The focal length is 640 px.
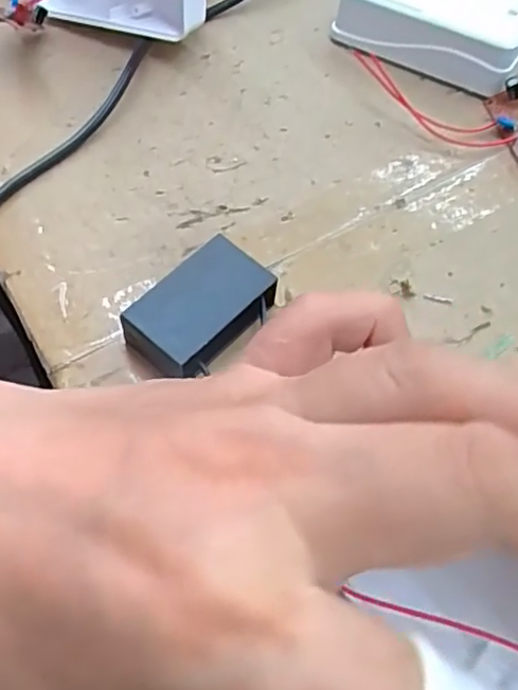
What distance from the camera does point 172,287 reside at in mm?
217

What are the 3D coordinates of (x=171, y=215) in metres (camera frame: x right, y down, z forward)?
(-0.035, -0.052, 0.255)

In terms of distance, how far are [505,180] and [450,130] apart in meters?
0.04

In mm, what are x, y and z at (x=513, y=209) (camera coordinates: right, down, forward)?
(103, -55, 266)

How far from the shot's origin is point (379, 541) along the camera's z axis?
0.358ft

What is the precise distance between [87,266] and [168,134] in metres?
0.08

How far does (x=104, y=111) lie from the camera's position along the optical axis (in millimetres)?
281

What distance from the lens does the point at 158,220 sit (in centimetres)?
25.3

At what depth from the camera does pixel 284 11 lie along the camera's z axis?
1.086ft

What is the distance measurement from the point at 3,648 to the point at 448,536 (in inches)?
3.00

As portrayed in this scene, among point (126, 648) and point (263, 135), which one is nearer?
point (126, 648)

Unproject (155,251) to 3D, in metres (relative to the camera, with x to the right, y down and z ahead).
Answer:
(-0.040, -0.036, 0.245)

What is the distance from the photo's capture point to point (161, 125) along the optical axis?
11.07 inches

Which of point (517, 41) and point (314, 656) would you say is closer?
point (314, 656)

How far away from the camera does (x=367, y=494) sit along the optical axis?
107 mm

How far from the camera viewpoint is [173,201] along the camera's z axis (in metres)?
0.26

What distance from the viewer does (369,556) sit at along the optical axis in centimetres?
11.1

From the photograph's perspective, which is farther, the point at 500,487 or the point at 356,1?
the point at 356,1

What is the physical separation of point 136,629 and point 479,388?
70 mm

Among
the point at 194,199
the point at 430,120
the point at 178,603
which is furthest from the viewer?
the point at 430,120

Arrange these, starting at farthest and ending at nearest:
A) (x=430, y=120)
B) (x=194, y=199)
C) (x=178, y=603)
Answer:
(x=430, y=120) > (x=194, y=199) > (x=178, y=603)

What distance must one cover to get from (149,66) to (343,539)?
265mm
